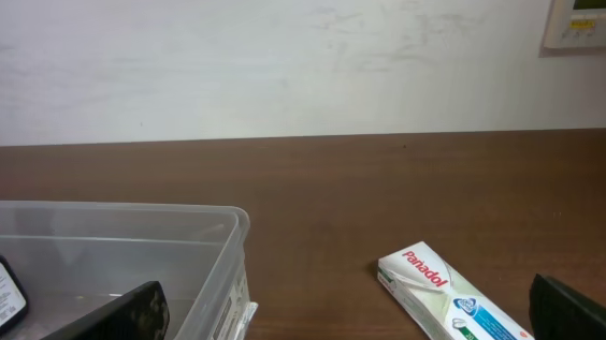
[request] Estimate the left/right move needed to align the gripper with the white cardboard Panadol box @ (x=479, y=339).
1: right by 98 millimetres
2: left by 98 millimetres
[reply] 1
[request] Estimate the left/right move needed to align the gripper with the container @ (x=87, y=249).
1: left by 208 millimetres
2: right by 208 millimetres
[reply] 1
[request] With 400 millimetres more along my pointing direction, would I still be short of the container @ (x=87, y=249)?
1: Yes
2: No
[reply] 2
[request] How much more must the gripper move forward for its fingers to be level with the white cardboard Panadol box?
1: 95 millimetres
2: 201 millimetres
[reply] 1
